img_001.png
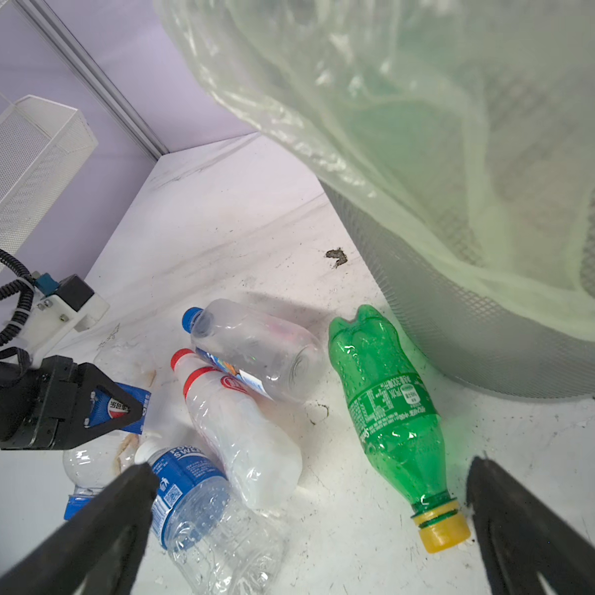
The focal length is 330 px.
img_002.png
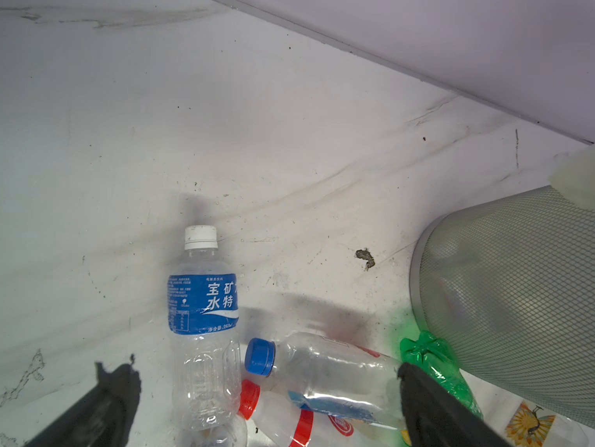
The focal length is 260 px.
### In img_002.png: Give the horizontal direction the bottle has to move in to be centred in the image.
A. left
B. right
B. right

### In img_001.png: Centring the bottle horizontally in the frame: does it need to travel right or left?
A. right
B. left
B. left

